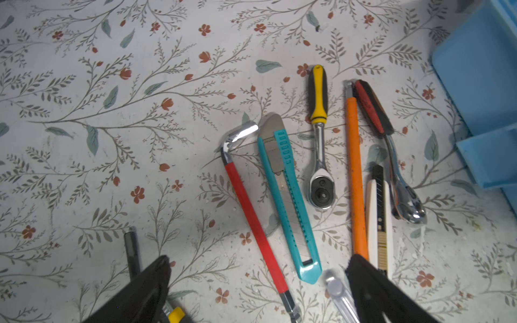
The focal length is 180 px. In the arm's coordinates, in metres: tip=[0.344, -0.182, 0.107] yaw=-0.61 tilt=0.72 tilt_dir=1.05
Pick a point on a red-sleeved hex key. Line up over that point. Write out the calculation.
Red-sleeved hex key: at (248, 207)
Where the gripper would land: (263, 241)
Error right in the image ≈ -0.014 m
Error up in the image ≈ 0.029 m
Image right, in the arm's axes = (cos(yaw), sin(yaw)) = (cos(-0.61), sin(-0.61)) = (0.820, -0.573)
Image up, in the arm's axes = (-sin(yaw), cos(yaw)) = (0.573, 0.820)
Move = error right · image right + error up · image up = -0.014 · (0.820, -0.573) + 0.029 · (0.573, 0.820) = (0.005, 0.032) m
New position = tip + move = (0.344, -0.182) + (0.005, 0.032) = (0.349, -0.150) m
Length of the move = √(0.005² + 0.032²) = 0.032 m
Lined up before the move (within 0.02 m)? 0.032 ≥ 0.02, so no
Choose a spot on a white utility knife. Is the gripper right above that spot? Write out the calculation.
White utility knife: at (378, 218)
Where the gripper would land: (263, 241)
Error right in the image ≈ 0.112 m
Error up in the image ≈ 0.020 m
Image right, in the arm's axes = (cos(yaw), sin(yaw)) = (cos(-0.61), sin(-0.61)) = (0.820, -0.573)
Image up, in the arm's axes = (-sin(yaw), cos(yaw)) = (0.573, 0.820)
Move = error right · image right + error up · image up = 0.112 · (0.820, -0.573) + 0.020 · (0.573, 0.820) = (0.103, -0.048) m
New position = tip + move = (0.344, -0.182) + (0.103, -0.048) = (0.447, -0.230) m
Length of the move = √(0.103² + (-0.048)²) = 0.114 m
Lined up (within 0.02 m)? 0.114 ≥ 0.02, so no
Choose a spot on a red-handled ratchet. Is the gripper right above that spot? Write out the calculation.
Red-handled ratchet: at (375, 110)
Where the gripper would land: (263, 241)
Error right in the image ≈ 0.116 m
Error up in the image ≈ 0.118 m
Image right, in the arm's axes = (cos(yaw), sin(yaw)) = (cos(-0.61), sin(-0.61)) = (0.820, -0.573)
Image up, in the arm's axes = (-sin(yaw), cos(yaw)) = (0.573, 0.820)
Move = error right · image right + error up · image up = 0.116 · (0.820, -0.573) + 0.118 · (0.573, 0.820) = (0.163, 0.030) m
New position = tip + move = (0.344, -0.182) + (0.163, 0.030) = (0.507, -0.152) m
Length of the move = √(0.163² + 0.030²) = 0.166 m
Lined up (within 0.02 m)? 0.166 ≥ 0.02, so no
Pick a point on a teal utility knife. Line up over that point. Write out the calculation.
Teal utility knife: at (287, 201)
Where the gripper would land: (263, 241)
Error right in the image ≈ 0.026 m
Error up in the image ≈ 0.036 m
Image right, in the arm's axes = (cos(yaw), sin(yaw)) = (cos(-0.61), sin(-0.61)) = (0.820, -0.573)
Image up, in the arm's axes = (-sin(yaw), cos(yaw)) = (0.573, 0.820)
Move = error right · image right + error up · image up = 0.026 · (0.820, -0.573) + 0.036 · (0.573, 0.820) = (0.042, 0.015) m
New position = tip + move = (0.344, -0.182) + (0.042, 0.015) = (0.386, -0.167) m
Length of the move = √(0.042² + 0.015²) = 0.045 m
Lined up before the move (within 0.02 m)? 0.045 ≥ 0.02, so no
